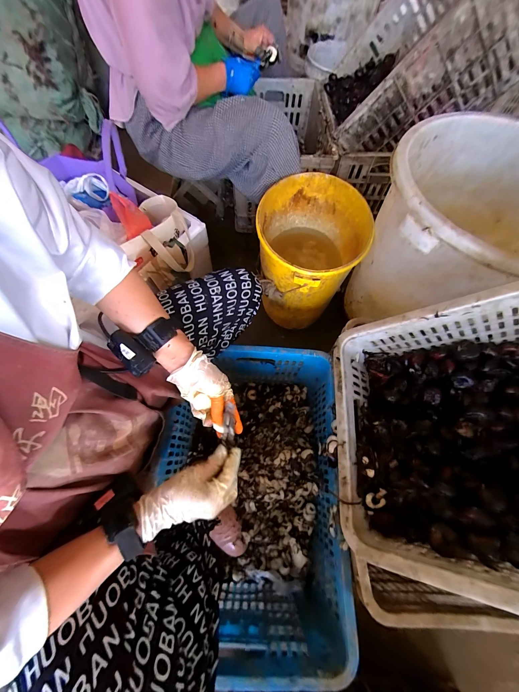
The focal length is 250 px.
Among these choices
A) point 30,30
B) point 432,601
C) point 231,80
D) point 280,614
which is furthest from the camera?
point 30,30

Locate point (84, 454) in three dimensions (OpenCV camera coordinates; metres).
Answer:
(-0.223, 0.139, 0.322)

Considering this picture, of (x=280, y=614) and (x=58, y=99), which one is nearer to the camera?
(x=280, y=614)

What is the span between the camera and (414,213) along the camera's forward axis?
45.5 centimetres

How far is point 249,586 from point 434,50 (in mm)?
1236

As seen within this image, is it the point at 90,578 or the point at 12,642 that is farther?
the point at 90,578

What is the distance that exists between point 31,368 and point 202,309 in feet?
0.941

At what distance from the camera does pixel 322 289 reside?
0.653 meters

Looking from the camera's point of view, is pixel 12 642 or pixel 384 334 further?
pixel 384 334

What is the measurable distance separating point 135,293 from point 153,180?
1.078m

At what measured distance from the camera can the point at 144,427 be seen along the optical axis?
417 millimetres

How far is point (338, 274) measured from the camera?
1.947 ft

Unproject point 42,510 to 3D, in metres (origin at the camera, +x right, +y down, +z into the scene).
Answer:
(-0.257, 0.196, 0.300)

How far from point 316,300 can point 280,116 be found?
495 mm

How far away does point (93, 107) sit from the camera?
42.66 inches

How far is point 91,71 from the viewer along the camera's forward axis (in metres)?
0.995

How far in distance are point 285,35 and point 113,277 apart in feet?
5.261

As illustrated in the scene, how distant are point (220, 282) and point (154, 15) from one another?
73.8cm

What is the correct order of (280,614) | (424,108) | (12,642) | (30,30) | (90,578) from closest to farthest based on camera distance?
(12,642), (90,578), (280,614), (424,108), (30,30)

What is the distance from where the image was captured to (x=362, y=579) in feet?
1.260

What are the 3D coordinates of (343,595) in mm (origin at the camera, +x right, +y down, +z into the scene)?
(131, 388, 393)

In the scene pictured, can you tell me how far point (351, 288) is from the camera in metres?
0.810

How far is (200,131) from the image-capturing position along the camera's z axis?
73.1cm
